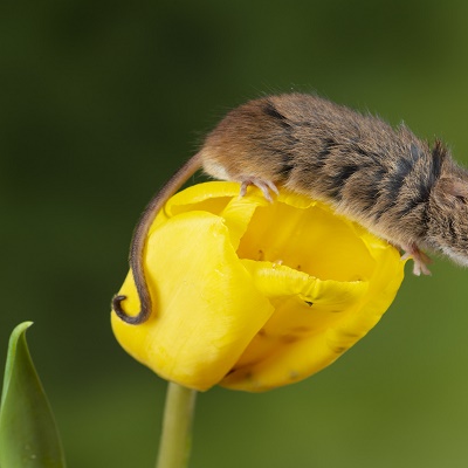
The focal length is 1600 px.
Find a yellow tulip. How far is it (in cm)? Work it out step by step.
Location: (254, 288)
Edges: (111, 311), (401, 267)
Apparent size = √((401 − 111)² + (311 − 267)²) = 293 px
Physical size ≈ 4.6 cm
Depth = focal length × physical size / apparent size = 1600 × 4.6 / 293 = 25.1 cm
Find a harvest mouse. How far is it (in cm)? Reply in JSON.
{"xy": [362, 188], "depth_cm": 28.6}
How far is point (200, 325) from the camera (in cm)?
24.7
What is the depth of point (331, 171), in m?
0.279
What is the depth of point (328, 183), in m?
0.281
